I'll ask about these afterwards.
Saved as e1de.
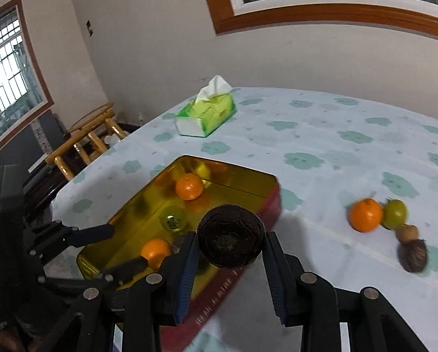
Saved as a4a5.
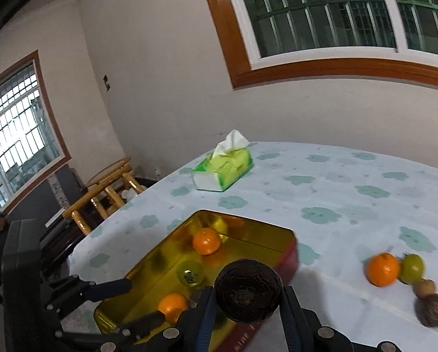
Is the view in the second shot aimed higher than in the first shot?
yes
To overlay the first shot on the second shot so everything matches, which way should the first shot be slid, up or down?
down
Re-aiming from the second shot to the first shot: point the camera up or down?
down
